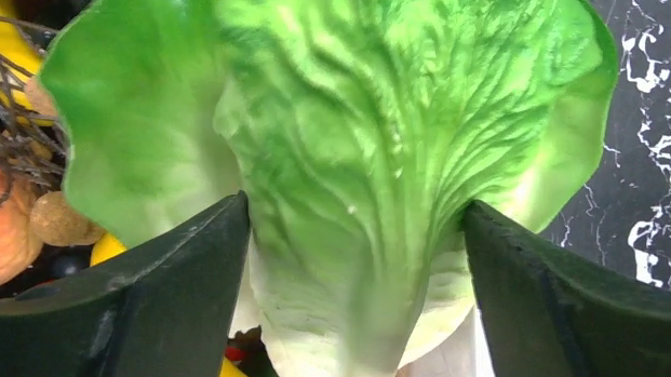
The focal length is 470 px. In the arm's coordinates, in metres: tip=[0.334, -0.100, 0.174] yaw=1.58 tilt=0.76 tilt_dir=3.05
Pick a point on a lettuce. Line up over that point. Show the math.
Lettuce: pixel (376, 80)
Going straight down, the gripper lands at: (355, 208)
Offset right in the image ≈ 0.002 m
Offset up in the image ≈ 0.039 m
Image right, in the arm's axes = (cos(yaw), sin(yaw)) = (cos(1.58), sin(1.58)) = (-0.009, 1.000)
Image up, in the arm's axes = (-sin(yaw), cos(yaw)) = (-1.000, -0.009)
Move = offset right × image right + offset up × image up = 0.002 × (-0.009, 1.000) + 0.039 × (-1.000, -0.009) = (-0.039, 0.002) m
Target = tip + move = (0.334, -0.100) + (-0.039, 0.002) = (0.295, -0.098) m
Distance to move = √((-0.039)² + 0.002²) = 0.039 m
Already lined up (within 0.02 m)? 0.039 ≥ 0.02, so no
